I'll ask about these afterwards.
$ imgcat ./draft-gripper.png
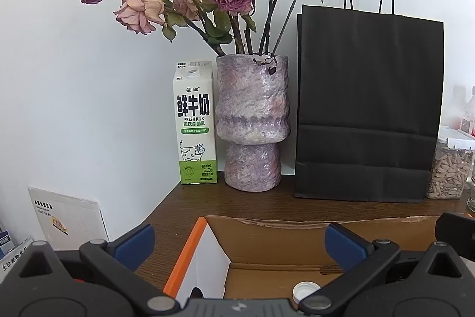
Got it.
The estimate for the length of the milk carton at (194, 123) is 237mm.
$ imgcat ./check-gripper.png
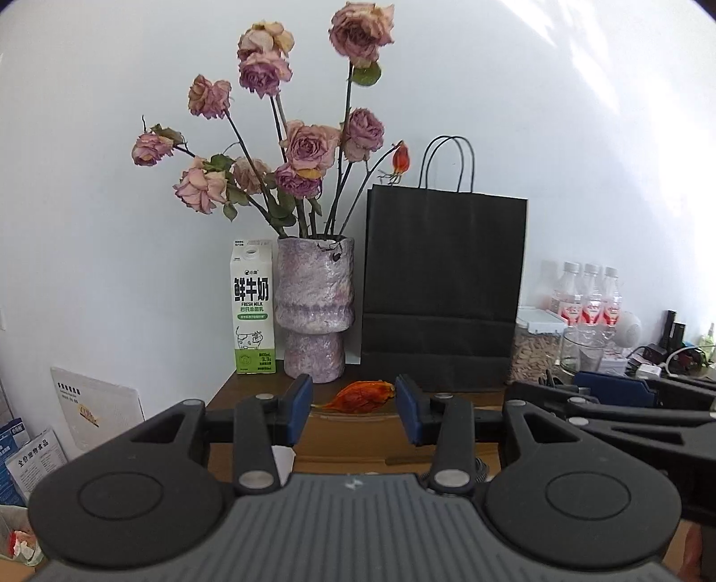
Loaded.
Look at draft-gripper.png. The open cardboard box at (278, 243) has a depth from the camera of 283mm.
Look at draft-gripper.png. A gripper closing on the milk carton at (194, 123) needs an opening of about 71mm.
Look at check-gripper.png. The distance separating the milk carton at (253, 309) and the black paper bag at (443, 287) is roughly 315mm.
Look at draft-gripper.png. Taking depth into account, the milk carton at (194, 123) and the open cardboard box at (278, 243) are 286mm apart.
